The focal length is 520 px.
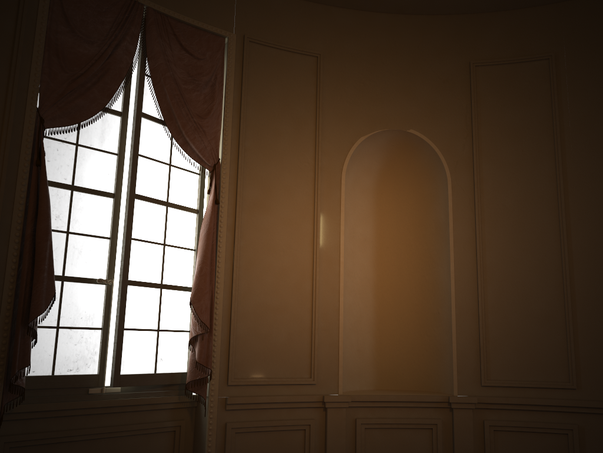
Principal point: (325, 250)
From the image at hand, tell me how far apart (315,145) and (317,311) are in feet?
4.56

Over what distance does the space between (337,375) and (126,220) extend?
1.97 metres

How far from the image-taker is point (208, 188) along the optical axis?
13.9ft

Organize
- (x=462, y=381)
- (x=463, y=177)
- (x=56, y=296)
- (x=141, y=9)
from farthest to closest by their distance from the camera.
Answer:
1. (x=463, y=177)
2. (x=462, y=381)
3. (x=141, y=9)
4. (x=56, y=296)

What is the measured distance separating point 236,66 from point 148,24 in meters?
0.72

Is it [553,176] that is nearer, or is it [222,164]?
[222,164]

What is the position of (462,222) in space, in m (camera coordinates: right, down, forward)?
(1.16, -0.24, 4.44)

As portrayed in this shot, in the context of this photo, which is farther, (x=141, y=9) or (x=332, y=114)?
(x=332, y=114)

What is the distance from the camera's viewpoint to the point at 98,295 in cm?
359

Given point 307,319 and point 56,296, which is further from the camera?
point 307,319

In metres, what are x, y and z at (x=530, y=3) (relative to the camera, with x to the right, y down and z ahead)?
(1.81, -2.18, 4.61)

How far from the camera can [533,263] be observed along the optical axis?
4280 mm

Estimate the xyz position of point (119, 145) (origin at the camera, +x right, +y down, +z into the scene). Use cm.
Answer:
(-150, -76, 380)

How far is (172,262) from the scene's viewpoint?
12.9ft

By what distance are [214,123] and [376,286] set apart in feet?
6.58

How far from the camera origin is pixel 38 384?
327cm

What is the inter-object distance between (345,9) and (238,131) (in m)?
1.61

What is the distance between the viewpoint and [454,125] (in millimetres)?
4594

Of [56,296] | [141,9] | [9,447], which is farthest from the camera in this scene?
[141,9]

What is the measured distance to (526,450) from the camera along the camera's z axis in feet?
13.3

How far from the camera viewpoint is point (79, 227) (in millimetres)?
3565

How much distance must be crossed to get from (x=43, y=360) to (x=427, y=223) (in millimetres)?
3220

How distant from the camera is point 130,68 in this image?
3.75 metres
